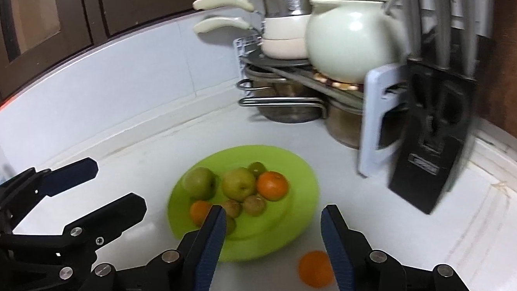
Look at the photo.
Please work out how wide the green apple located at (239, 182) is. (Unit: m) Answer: 0.051 metres
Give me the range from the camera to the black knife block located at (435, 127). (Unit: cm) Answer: 22.6 centimetres
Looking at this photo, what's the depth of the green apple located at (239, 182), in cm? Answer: 31.5 centimetres
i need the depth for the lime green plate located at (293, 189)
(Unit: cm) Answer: 33.6 centimetres
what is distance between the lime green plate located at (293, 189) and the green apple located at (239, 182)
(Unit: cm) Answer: 7.9 centimetres
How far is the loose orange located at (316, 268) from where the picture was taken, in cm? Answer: 21.3 centimetres
